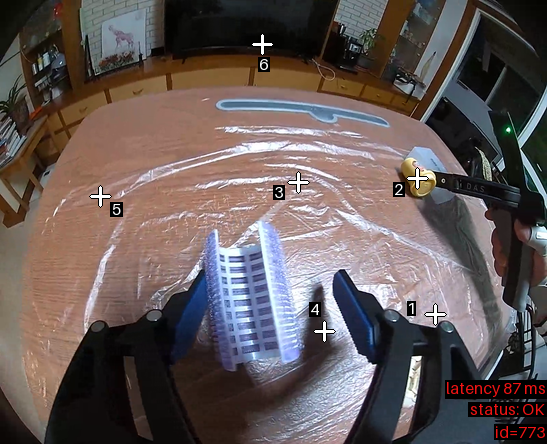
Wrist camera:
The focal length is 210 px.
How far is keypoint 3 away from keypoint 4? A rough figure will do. Around 0.12 m.
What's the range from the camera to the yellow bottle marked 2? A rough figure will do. Around 0.19 m.
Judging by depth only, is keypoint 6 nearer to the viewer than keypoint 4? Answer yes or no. No.
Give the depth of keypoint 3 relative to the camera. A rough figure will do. Around 0.17 m.
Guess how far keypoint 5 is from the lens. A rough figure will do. Around 0.13 m.
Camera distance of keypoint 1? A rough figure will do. Around 0.13 m.
